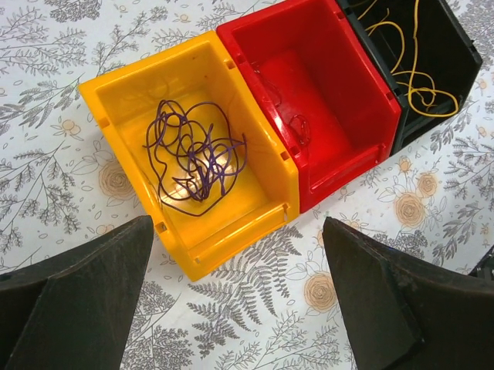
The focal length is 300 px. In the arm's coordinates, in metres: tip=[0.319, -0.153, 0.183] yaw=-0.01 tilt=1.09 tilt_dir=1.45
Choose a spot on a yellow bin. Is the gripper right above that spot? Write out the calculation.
Yellow bin: at (194, 72)
Going straight down, the gripper lands at: (205, 236)
Offset right in the picture ≈ -0.019 m
Offset up in the picture ≈ 0.144 m
Picture right, in the arm's axes = (cos(yaw), sin(yaw)) = (cos(-0.01), sin(-0.01)) = (1.000, -0.010)
Picture up, in the arm's axes = (-sin(yaw), cos(yaw)) = (0.010, 1.000)
Move = offset right × picture right + offset up × picture up = -0.019 × (1.000, -0.010) + 0.144 × (0.010, 1.000) = (-0.018, 0.144) m
Goal = tip + move = (0.319, -0.153) + (-0.018, 0.144) = (0.301, -0.009) m
Length of the move = √((-0.018)² + 0.144²) = 0.145 m
Lined up (within 0.02 m)? 0.145 ≥ 0.02, so no
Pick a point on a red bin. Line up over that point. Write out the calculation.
Red bin: at (316, 85)
Going straight down, the gripper lands at: (205, 236)
Offset right in the picture ≈ 0.121 m
Offset up in the picture ≈ 0.174 m
Picture right, in the arm's axes = (cos(yaw), sin(yaw)) = (cos(-0.01), sin(-0.01)) = (1.000, -0.010)
Picture up, in the arm's axes = (-sin(yaw), cos(yaw)) = (0.010, 1.000)
Move = offset right × picture right + offset up × picture up = 0.121 × (1.000, -0.010) + 0.174 × (0.010, 1.000) = (0.123, 0.173) m
Goal = tip + move = (0.319, -0.153) + (0.123, 0.173) = (0.442, 0.020) m
Length of the move = √(0.123² + 0.173²) = 0.212 m
Lined up already (within 0.02 m)? 0.212 ≥ 0.02, so no
